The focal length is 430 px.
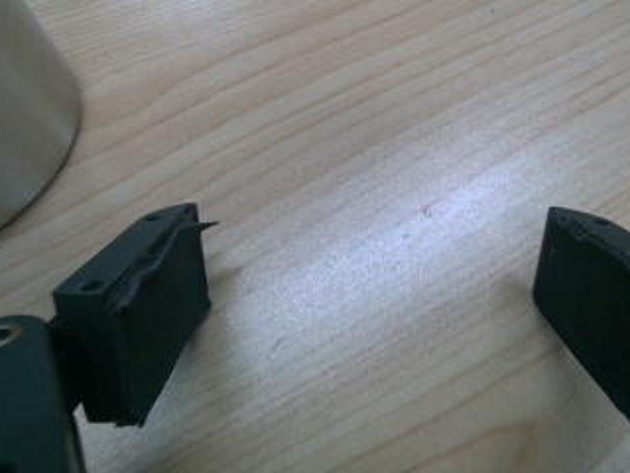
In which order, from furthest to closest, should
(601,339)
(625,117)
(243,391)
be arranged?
1. (625,117)
2. (243,391)
3. (601,339)

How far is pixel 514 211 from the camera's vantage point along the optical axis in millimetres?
110

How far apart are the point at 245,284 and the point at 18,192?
0.197 feet

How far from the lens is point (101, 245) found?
0.110 metres

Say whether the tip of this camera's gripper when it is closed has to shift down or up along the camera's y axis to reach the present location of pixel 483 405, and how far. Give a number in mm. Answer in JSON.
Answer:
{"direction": "down", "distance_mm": 30}

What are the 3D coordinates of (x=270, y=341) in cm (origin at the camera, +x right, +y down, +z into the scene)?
(-1.0, 2.4, 9.8)

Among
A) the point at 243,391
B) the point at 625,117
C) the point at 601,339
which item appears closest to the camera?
the point at 601,339

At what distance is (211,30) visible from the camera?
14.1 cm

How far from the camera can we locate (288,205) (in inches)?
4.43

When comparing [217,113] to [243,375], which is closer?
[243,375]

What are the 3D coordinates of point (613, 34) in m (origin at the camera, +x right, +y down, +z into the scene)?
(0.100, -0.068, 0.136)

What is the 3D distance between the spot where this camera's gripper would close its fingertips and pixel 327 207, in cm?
2.0

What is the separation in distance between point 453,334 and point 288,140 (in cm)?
6.8

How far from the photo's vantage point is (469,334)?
0.097 m

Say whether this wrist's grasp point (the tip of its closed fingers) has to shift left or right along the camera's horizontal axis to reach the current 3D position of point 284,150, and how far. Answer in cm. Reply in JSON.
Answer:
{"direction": "left", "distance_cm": 2.6}

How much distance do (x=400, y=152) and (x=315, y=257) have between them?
0.039 m

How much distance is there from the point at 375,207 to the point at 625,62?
100 mm

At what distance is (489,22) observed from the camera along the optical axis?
139 millimetres

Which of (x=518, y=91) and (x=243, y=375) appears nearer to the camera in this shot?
(x=243, y=375)

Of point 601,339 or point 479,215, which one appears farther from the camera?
point 479,215

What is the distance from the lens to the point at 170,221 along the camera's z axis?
0.271 ft

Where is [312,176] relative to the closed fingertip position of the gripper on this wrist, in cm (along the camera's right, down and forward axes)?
(-1.9, -2.3, 0.5)

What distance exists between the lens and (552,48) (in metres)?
0.134

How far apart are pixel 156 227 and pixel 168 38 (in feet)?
0.286

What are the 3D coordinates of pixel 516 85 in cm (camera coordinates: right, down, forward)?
(6.3, -4.7, 12.8)

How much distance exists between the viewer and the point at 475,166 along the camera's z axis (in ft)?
0.380

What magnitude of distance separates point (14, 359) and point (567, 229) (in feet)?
0.304
